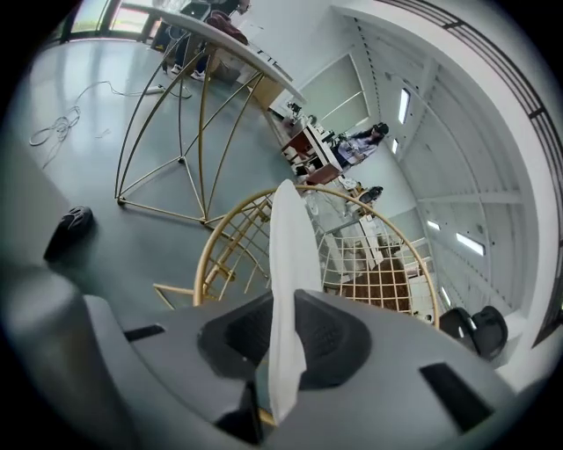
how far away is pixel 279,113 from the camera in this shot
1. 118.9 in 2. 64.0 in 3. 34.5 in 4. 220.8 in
1
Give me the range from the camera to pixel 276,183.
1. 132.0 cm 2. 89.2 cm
1
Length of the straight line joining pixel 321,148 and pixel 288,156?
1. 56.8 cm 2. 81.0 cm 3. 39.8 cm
1
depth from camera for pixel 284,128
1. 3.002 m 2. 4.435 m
1
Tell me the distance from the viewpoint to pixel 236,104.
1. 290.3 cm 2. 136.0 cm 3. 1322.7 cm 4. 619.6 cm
2
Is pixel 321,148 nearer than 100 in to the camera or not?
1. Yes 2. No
1
